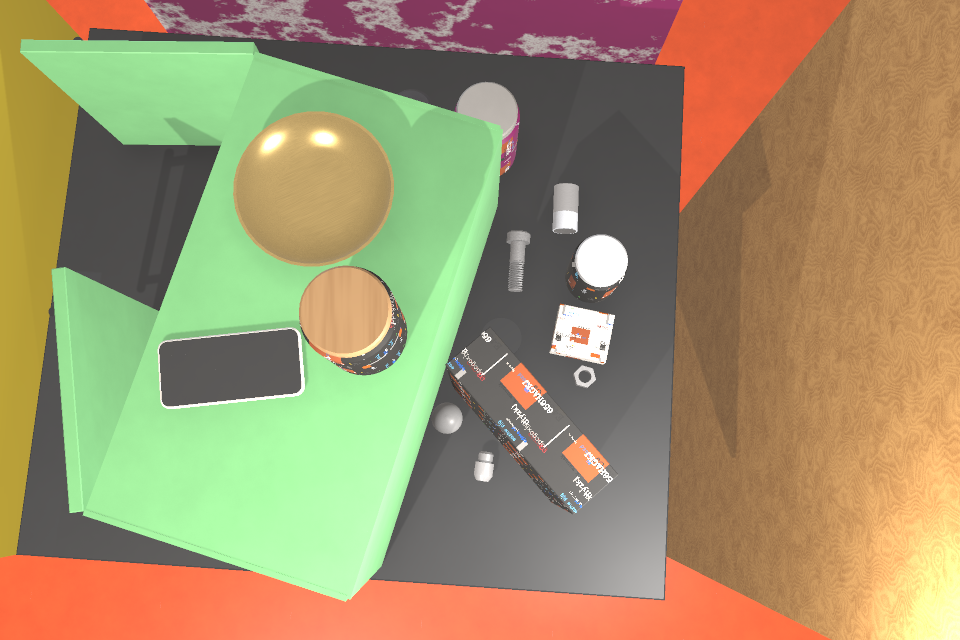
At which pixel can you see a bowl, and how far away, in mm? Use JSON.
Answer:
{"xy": [313, 188], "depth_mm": 955}

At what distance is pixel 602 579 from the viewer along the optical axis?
1.184 metres

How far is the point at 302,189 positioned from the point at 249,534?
1.140 ft

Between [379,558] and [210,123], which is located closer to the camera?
[379,558]

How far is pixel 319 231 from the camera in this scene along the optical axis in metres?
0.948

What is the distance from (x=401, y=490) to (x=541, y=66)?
606 mm

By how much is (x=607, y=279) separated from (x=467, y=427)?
269mm

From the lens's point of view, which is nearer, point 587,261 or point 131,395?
point 131,395

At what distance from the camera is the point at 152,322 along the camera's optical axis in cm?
119.3

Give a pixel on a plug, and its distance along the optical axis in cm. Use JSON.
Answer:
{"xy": [484, 466], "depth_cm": 118.2}

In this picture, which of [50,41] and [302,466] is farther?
[50,41]

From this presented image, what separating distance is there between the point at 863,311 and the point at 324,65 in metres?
0.768

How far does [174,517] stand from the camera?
0.909 meters

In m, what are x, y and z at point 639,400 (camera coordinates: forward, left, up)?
(1.218, -0.208, -0.105)

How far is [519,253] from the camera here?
4.010 ft

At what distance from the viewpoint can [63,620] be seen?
2.081 meters

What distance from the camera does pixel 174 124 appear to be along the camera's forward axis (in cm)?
118.9

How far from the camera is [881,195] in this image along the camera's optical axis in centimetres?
97.7

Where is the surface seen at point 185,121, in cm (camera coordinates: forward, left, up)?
(117.8, 37.2, 25.1)
